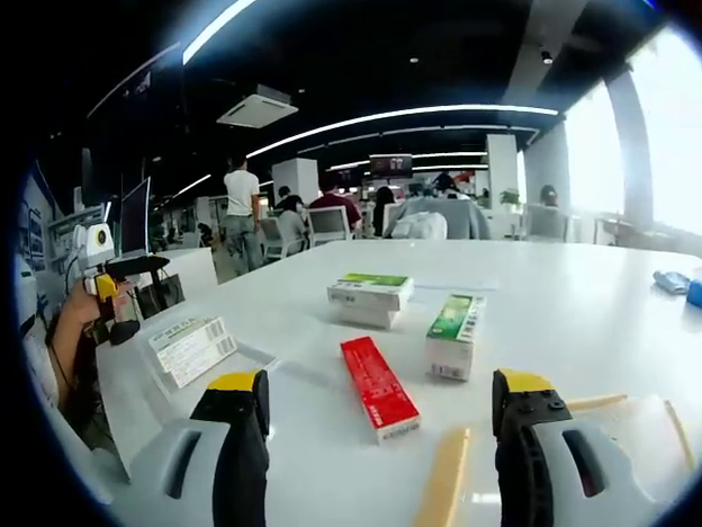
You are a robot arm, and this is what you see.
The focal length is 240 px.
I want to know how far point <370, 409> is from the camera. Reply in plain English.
The depth at point <370, 409> is 17.4 centimetres.
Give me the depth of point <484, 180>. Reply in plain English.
Seen from the camera, point <484, 180> lies at a depth of 496.4 centimetres.
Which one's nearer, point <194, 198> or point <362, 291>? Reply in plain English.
Out of point <194, 198> and point <362, 291>, closest to the camera is point <362, 291>.
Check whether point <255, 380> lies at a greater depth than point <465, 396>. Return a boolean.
false
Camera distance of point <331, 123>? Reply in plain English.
Point <331, 123> sits 407.3 centimetres from the camera.
